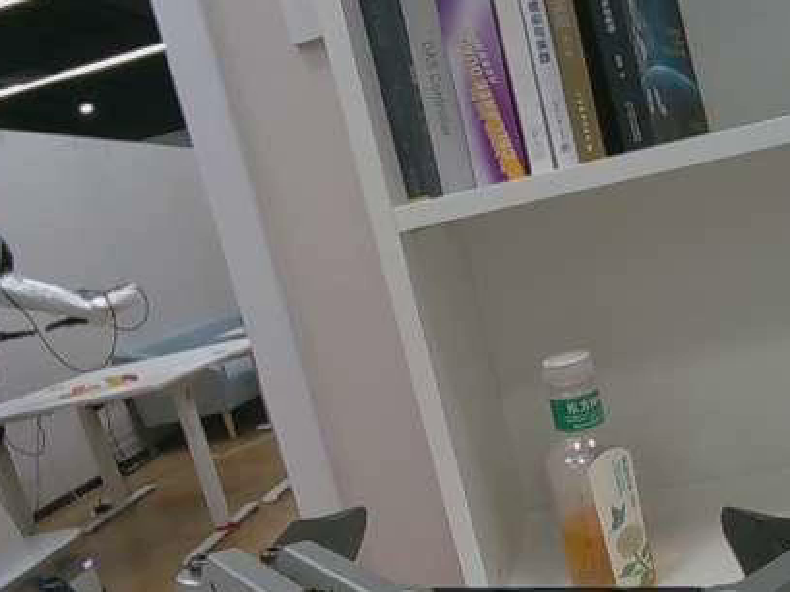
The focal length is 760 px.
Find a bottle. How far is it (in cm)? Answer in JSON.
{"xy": [591, 473], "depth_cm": 57.2}
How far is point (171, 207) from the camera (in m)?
5.630
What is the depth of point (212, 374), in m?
4.714
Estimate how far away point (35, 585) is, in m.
2.463
